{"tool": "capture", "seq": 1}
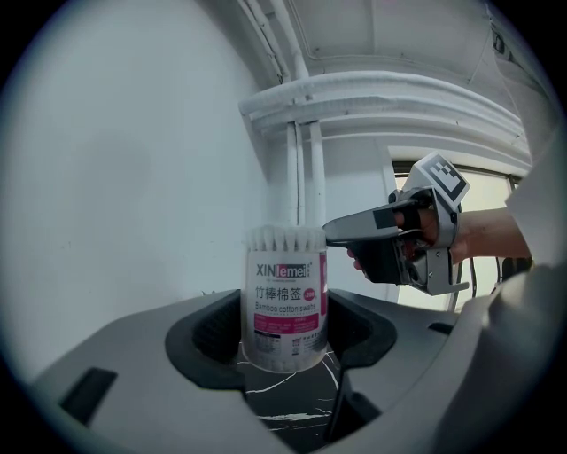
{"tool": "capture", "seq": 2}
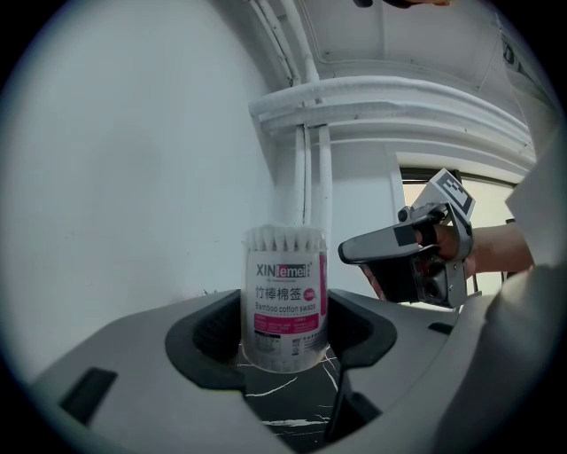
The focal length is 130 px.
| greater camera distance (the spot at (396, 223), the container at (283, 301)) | spot at (396, 223) |
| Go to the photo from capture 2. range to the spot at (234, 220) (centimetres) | 80 |
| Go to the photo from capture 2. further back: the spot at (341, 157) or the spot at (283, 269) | spot at (341, 157) |
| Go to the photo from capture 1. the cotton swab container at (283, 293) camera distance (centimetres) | 6 |
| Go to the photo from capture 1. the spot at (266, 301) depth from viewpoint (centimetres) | 6 |
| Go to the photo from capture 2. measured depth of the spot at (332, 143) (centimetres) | 117 |
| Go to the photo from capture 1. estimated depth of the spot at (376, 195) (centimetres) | 100 |
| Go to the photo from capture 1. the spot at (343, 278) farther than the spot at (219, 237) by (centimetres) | 32 |
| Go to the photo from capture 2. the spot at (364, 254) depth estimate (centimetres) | 12 |
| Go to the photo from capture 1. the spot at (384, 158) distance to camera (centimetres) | 98 |
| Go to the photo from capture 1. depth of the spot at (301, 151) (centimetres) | 102 |
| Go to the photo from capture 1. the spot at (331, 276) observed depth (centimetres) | 107 |
